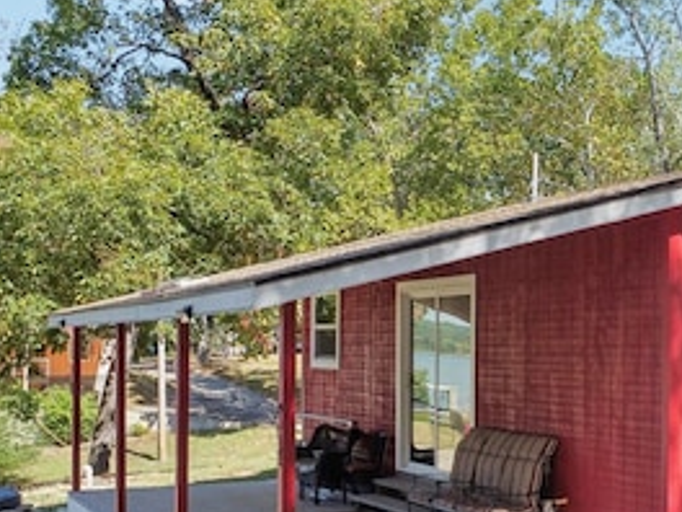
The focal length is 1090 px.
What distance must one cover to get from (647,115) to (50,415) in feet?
68.1

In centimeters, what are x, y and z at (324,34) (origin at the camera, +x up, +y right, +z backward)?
(379, -23, -1958)

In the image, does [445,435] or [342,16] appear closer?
[445,435]

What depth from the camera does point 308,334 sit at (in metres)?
15.0

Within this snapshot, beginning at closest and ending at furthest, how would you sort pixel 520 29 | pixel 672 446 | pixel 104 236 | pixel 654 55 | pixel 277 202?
pixel 672 446, pixel 104 236, pixel 277 202, pixel 520 29, pixel 654 55

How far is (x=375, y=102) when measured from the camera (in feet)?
68.9

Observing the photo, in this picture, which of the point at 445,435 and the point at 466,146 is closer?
the point at 445,435

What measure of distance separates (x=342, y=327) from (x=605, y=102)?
18272mm

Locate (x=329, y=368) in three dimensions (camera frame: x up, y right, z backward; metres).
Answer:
(-1.43, -0.13, -14.07)

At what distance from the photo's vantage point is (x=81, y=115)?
16.7 metres

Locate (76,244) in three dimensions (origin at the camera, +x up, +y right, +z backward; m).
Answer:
(0.12, -3.45, -15.47)

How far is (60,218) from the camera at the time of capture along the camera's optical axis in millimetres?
15219

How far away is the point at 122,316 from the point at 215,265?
7807mm

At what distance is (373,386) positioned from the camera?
1252 centimetres

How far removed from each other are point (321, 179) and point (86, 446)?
6.74m

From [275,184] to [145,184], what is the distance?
2993 millimetres

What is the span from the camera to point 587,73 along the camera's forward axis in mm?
29169

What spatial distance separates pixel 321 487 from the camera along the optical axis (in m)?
11.9

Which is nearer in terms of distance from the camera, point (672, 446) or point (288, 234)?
point (672, 446)

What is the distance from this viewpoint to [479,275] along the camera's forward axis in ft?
32.7

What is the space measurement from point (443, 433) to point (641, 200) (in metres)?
4.48

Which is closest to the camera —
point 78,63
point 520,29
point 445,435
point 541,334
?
point 541,334

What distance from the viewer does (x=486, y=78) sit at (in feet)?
91.7
